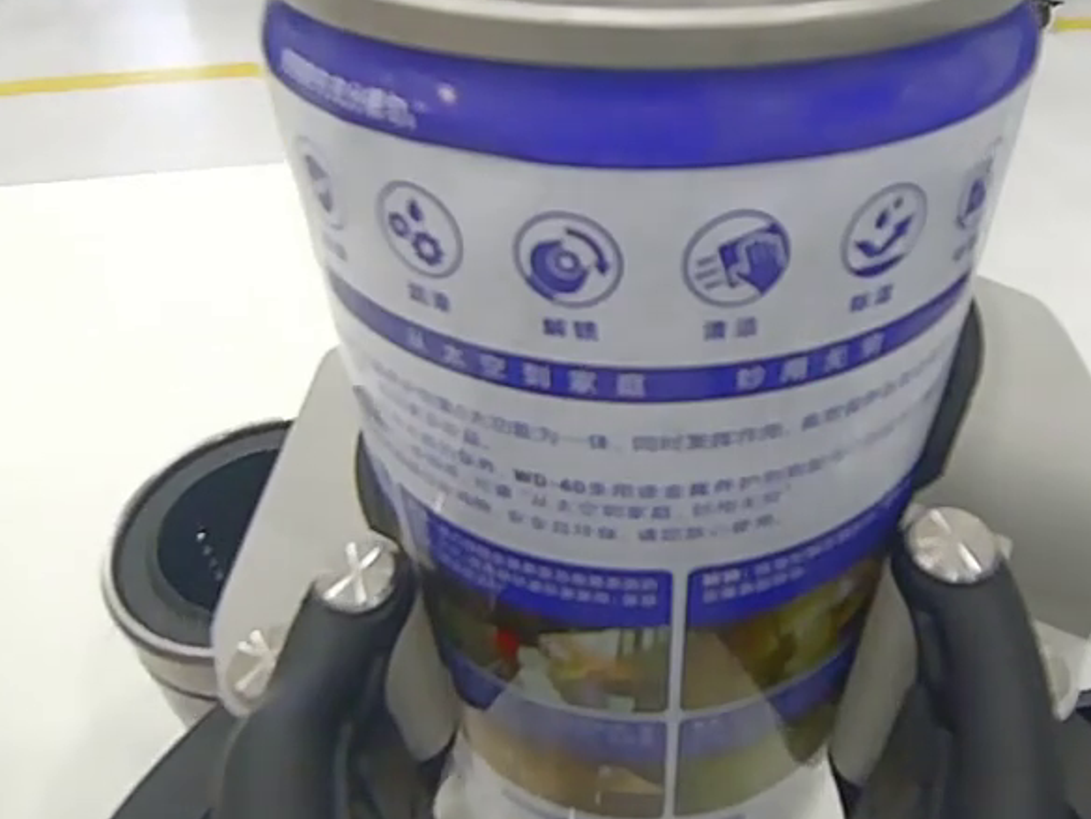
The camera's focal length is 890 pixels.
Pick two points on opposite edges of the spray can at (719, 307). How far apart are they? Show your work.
Physical size: about 5.1 cm
Edges: (325, 275), (958, 327)
Size in pixels = sqrt((958 - 325)^2 + (327 - 275)^2) = 635 px
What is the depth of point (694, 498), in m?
0.072
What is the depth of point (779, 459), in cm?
7.1
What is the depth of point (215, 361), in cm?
27.6
